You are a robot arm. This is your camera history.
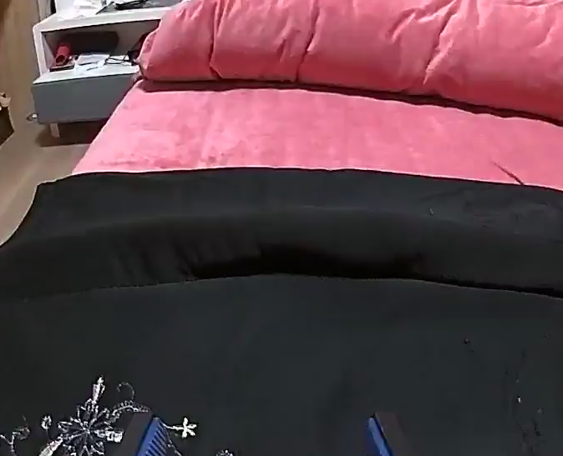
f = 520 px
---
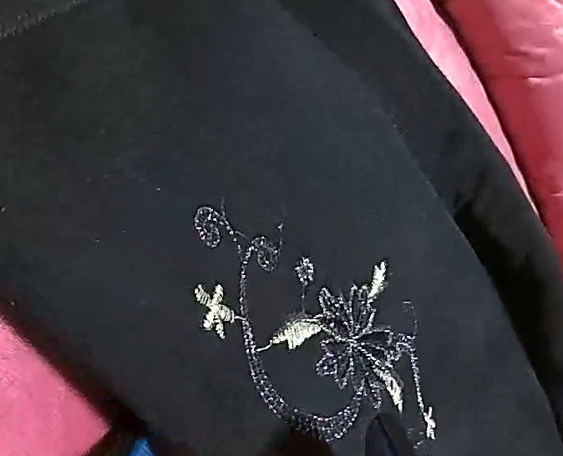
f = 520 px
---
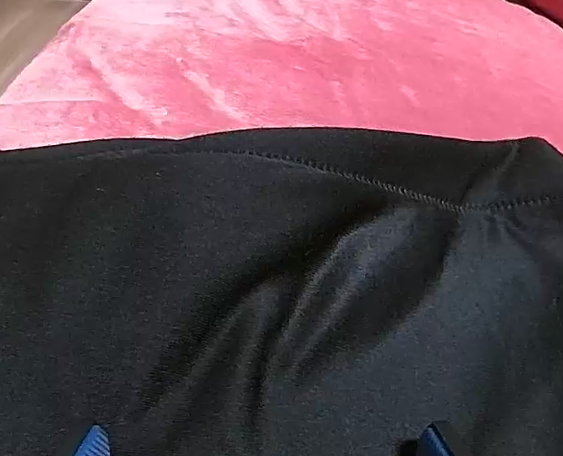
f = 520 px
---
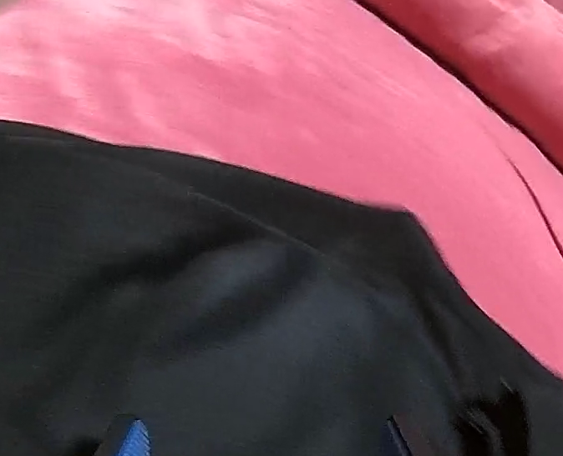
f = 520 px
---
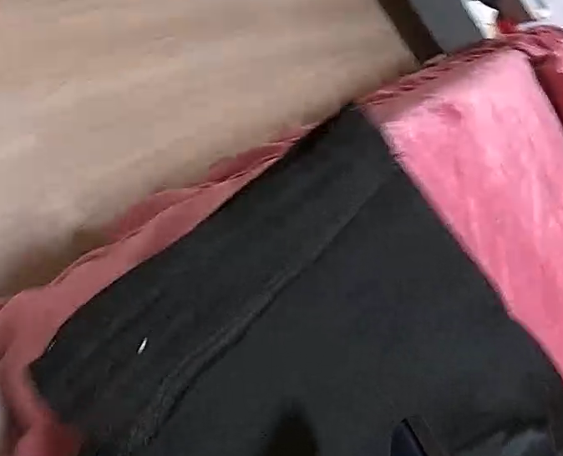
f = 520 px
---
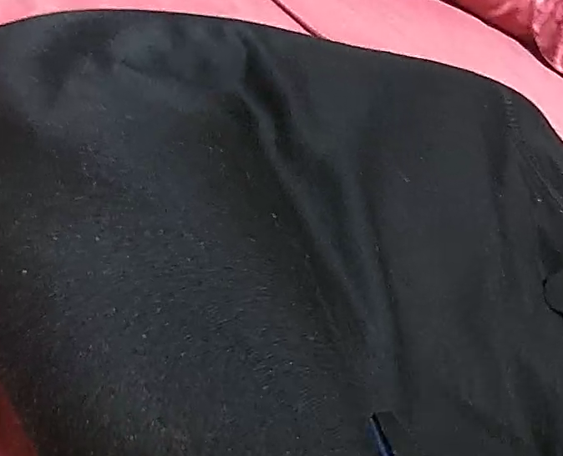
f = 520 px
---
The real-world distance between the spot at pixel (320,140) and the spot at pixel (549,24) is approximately 36.3 inches.
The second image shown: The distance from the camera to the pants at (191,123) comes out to 5.4 inches.
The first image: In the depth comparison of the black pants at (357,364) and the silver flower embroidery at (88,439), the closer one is the silver flower embroidery.
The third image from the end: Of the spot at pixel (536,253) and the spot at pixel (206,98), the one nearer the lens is the spot at pixel (206,98).
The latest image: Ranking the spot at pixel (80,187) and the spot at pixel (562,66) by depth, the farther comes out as the spot at pixel (562,66).
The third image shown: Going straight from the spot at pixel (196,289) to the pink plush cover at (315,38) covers 9.5 inches.
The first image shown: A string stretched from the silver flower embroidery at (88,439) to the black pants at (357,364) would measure 6.7 inches.
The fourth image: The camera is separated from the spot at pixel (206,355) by 6.8 inches.
